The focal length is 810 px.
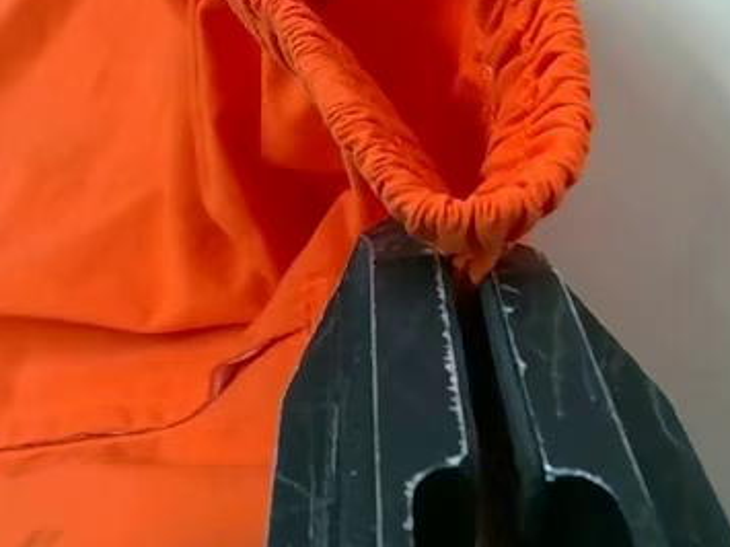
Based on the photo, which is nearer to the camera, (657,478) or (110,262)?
(657,478)

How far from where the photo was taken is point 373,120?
8.4 cm

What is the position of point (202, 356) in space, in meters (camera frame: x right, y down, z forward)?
(-0.033, 0.017, 0.169)

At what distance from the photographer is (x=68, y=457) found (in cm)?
17.8

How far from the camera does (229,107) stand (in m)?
0.164

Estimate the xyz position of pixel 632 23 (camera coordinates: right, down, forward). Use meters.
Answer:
(0.053, -0.049, 0.155)

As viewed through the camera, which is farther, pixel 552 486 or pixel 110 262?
pixel 110 262

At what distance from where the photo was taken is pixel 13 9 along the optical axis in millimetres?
257

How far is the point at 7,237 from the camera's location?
218mm

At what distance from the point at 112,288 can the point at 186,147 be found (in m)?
0.037

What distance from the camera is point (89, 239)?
0.657ft

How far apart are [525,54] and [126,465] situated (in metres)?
0.122

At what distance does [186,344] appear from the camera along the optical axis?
0.570 ft

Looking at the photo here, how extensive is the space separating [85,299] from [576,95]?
0.473 feet

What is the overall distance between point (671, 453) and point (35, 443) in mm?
158

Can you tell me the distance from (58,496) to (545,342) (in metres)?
0.139

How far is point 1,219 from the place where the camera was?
22.3 centimetres

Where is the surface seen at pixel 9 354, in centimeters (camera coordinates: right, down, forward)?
(-8.6, 2.0, 20.0)

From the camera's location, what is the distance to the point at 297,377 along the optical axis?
6.8cm

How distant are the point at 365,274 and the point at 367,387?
0.014 metres
